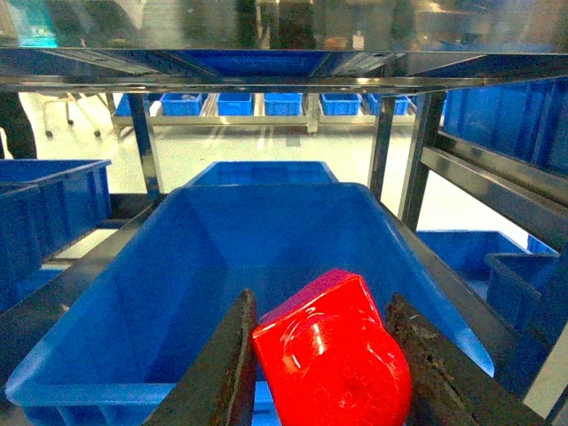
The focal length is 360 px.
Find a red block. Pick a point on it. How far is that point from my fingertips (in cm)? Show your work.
Where the fingertips would meet: pixel (320, 302), depth ≈ 10.1 cm
Red block: pixel (335, 370), depth ≈ 7.3 cm
Ahead = object depth - fingertip depth = 7.3 - 10.1 = -2.8 cm
Right of the fingertips ≈ 0.1 cm
Down from the fingertips ≈ 0.8 cm
Distance = √(ahead² + right² + down²) = √((-2.8)² + 0.1² + 0.8²) = 2.9 cm
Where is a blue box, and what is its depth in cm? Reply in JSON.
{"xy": [224, 172], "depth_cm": 102.8}
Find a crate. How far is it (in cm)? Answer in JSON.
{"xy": [130, 336], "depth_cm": 38.0}
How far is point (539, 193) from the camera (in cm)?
58.8
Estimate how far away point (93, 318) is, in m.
0.315
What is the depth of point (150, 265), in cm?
44.4
